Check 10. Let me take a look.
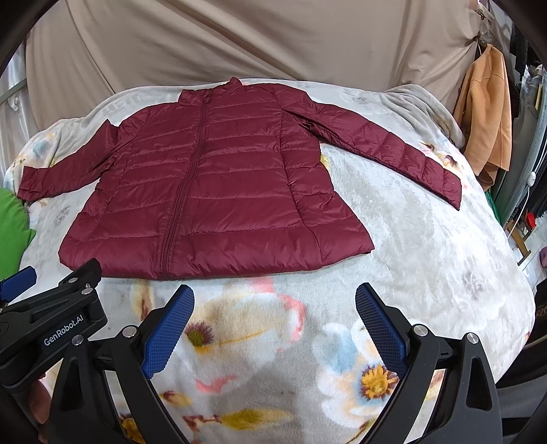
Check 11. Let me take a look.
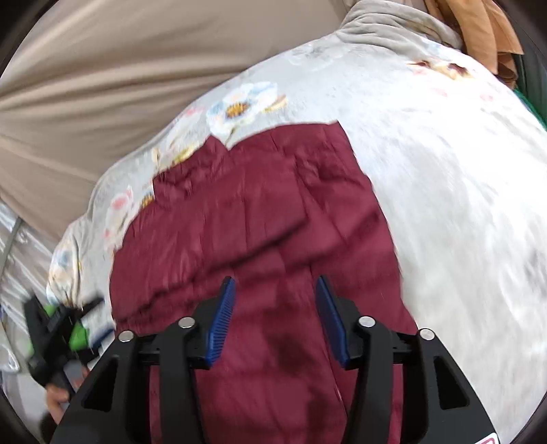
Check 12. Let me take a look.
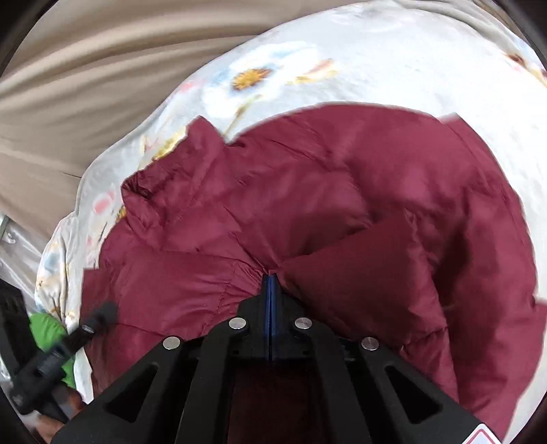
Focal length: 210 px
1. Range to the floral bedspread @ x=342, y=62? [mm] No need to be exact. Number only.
150
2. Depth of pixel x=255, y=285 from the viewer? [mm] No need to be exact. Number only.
134
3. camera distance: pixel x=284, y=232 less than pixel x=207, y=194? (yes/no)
yes
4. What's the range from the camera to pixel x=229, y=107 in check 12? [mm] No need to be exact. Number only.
200
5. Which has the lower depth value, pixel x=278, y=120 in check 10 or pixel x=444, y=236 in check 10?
pixel x=444, y=236 in check 10
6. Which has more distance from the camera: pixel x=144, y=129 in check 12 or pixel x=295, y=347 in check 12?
pixel x=144, y=129 in check 12
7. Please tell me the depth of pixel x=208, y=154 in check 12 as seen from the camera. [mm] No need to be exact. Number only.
188
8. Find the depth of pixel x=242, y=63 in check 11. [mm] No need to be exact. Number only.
423
